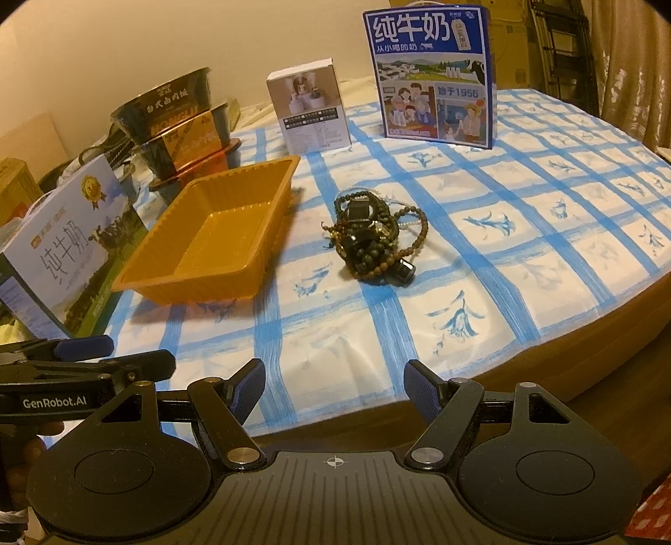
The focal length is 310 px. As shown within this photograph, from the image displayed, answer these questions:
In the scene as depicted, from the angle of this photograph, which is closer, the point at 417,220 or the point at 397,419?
the point at 397,419

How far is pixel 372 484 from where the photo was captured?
0.161 feet

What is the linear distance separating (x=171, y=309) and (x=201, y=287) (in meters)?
0.075

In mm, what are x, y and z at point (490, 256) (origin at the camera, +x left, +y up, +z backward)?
(-167, 36, -307)

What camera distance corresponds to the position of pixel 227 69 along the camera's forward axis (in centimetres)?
104.5

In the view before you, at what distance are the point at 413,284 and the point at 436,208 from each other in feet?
0.465

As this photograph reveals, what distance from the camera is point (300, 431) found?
0.253m

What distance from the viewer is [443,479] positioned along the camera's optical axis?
0.159ft

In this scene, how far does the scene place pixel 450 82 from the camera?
0.440 m

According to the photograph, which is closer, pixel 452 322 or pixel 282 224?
pixel 452 322

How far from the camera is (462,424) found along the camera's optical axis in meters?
0.067

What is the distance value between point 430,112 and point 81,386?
0.632m

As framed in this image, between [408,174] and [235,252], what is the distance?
0.961ft

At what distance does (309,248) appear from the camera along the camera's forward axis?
1.269 ft

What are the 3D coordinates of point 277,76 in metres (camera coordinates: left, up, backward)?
(0.113, 0.419, -0.502)

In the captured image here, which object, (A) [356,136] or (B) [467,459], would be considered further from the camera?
(A) [356,136]

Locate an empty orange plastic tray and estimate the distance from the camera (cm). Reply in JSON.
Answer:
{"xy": [197, 277], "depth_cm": 30.1}

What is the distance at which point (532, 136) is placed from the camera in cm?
51.4
